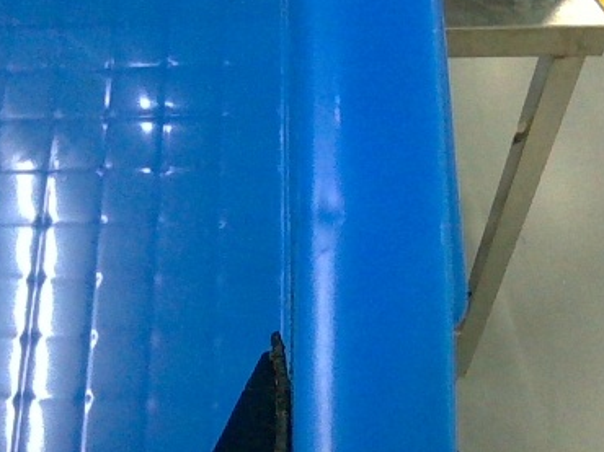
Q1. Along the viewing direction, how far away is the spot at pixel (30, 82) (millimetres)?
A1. Estimated at 242 millimetres.

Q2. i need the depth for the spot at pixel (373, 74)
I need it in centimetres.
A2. 7.2 centimetres, roughly.

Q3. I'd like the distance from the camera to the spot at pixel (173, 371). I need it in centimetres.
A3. The spot at pixel (173, 371) sits about 21.6 centimetres away.

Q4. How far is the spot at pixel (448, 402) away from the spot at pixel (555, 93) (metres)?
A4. About 0.872 metres apart.

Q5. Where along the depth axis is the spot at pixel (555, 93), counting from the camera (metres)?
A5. The spot at pixel (555, 93) sits about 0.859 metres away.

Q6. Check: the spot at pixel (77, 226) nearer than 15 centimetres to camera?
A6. no

